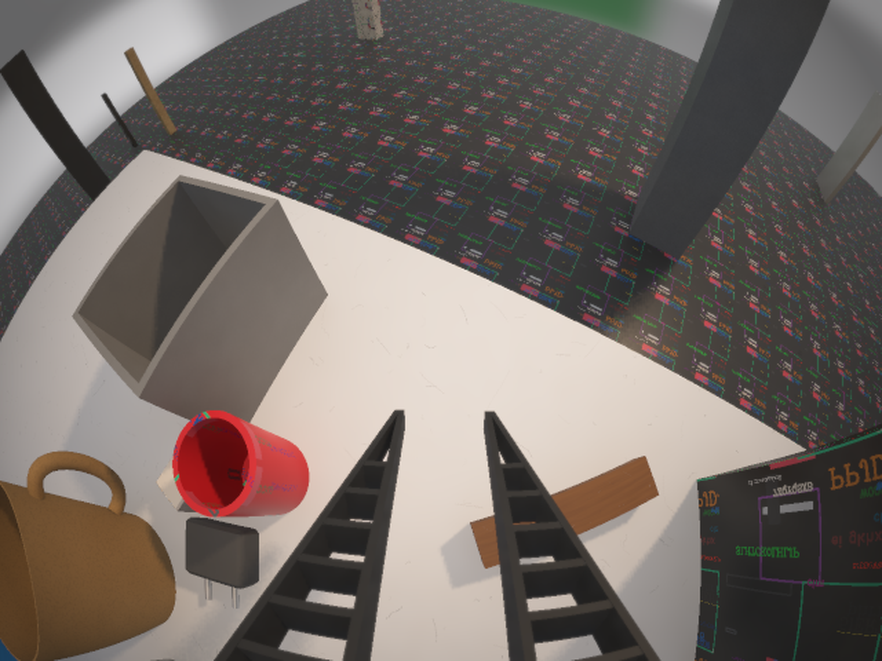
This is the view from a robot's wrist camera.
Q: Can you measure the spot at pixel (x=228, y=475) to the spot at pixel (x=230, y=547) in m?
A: 0.04 m
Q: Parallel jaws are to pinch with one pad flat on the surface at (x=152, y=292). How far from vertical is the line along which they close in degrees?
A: 90°
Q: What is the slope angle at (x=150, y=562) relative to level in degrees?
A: 84°
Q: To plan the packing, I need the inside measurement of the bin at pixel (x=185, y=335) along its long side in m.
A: 0.10 m
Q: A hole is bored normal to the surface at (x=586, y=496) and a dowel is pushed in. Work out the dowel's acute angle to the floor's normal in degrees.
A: 0°
